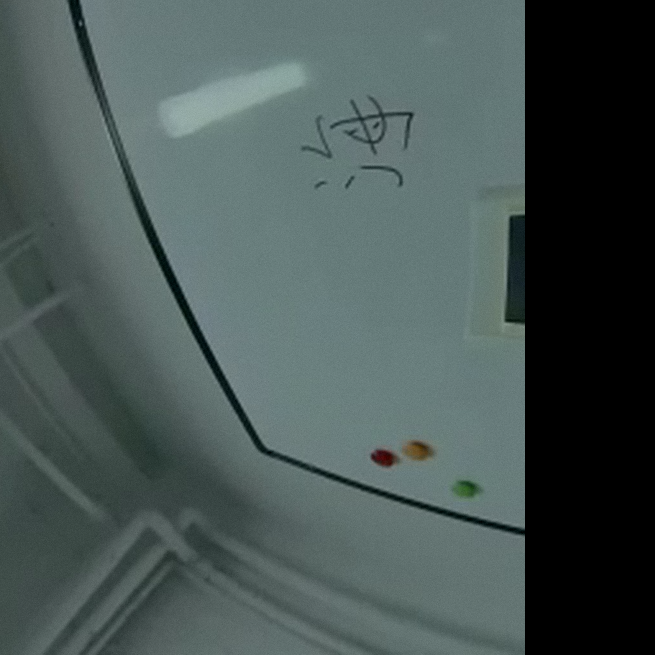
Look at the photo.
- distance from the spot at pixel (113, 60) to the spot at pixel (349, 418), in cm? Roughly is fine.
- 44 cm
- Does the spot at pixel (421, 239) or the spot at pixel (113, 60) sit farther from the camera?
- the spot at pixel (113, 60)
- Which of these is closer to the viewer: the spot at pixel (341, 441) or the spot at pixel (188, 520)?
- the spot at pixel (341, 441)
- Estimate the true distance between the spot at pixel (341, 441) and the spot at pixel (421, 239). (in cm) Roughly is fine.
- 33 cm
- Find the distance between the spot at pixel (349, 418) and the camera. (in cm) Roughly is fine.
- 44 cm
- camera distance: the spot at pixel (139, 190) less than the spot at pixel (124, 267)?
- yep
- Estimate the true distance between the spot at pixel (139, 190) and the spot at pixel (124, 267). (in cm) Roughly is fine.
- 99 cm
